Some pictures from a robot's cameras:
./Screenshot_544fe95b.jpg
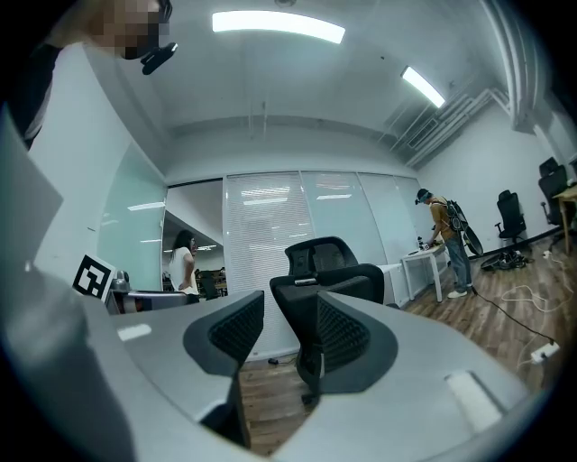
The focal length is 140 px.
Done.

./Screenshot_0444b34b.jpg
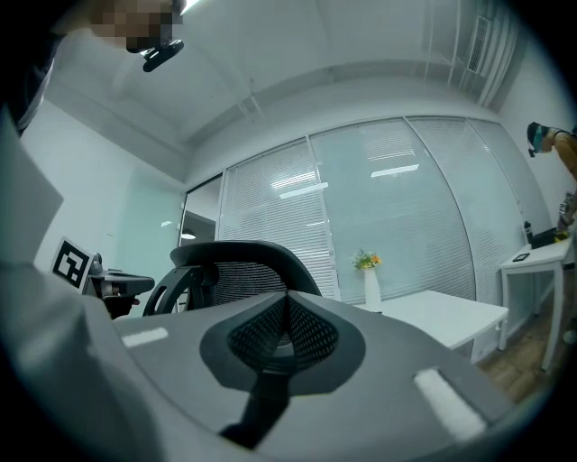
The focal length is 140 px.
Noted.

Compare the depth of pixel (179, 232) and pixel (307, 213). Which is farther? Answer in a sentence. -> I'd go with pixel (179, 232).
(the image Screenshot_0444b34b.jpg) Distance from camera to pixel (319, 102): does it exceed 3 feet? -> yes
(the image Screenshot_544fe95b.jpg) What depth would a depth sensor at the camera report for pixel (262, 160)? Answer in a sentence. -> That's 6.2 feet.
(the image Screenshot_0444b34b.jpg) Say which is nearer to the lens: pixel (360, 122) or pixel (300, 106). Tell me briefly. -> pixel (360, 122)
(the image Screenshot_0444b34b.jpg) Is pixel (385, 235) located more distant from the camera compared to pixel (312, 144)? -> no
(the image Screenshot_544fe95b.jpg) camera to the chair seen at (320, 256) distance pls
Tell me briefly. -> Approximately 1.8 feet.
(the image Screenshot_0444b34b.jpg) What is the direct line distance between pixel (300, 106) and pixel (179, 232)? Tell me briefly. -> About 7.8 feet, straight-line.
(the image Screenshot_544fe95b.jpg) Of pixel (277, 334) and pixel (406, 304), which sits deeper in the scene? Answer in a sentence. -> Pixel (406, 304) is farther.
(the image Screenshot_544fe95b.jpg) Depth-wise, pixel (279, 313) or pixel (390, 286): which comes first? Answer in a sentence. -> That's pixel (279, 313).
